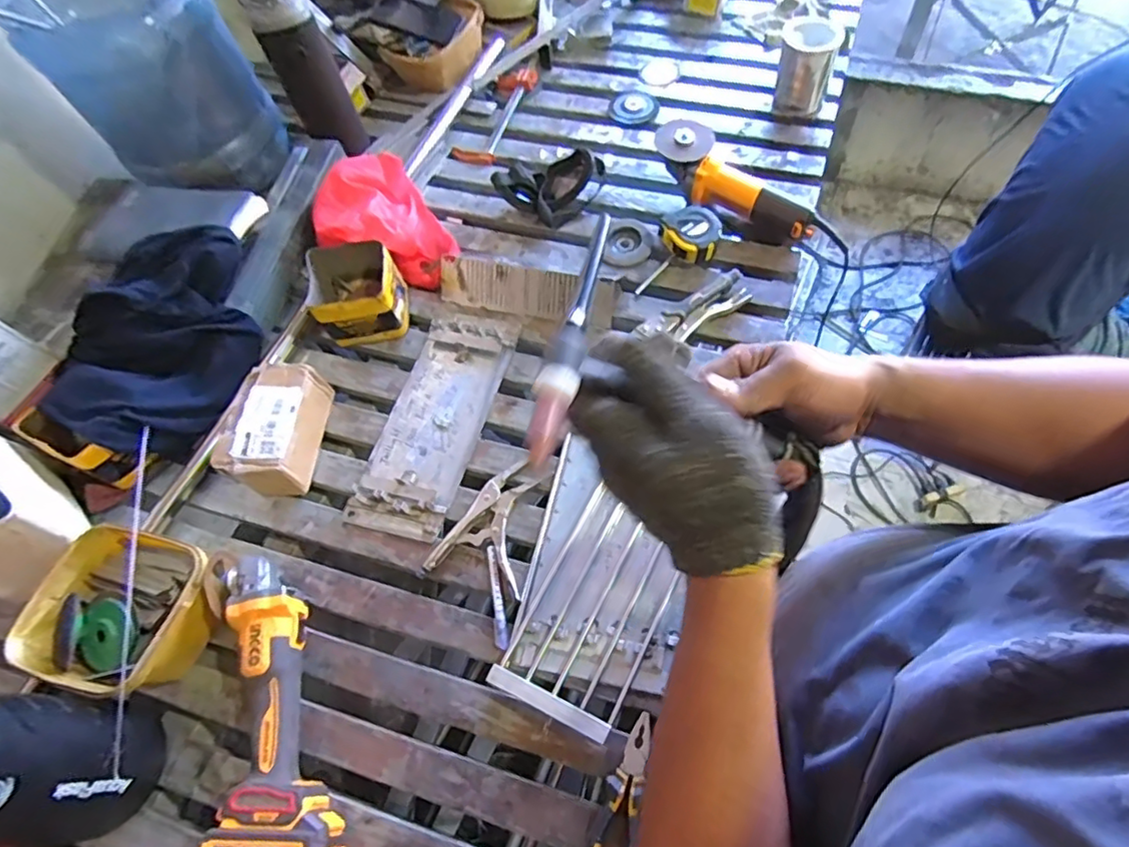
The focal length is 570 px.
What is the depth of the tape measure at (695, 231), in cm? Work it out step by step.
Endpoints: (660, 233), (721, 233)
Actual size: about 9.8 cm
Size in the image = 721 - 660 = 61 px
Distance = focal length * actual size / size in the image = 570 * 9.8 / 61 = 91.6 cm
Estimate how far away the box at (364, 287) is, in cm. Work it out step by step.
Endpoints: (357, 243), (357, 345)
Actual size: about 15.7 cm
Size in the image = 345 - 243 = 102 px
Distance = focal length * actual size / size in the image = 570 * 15.7 / 102 = 87.7 cm
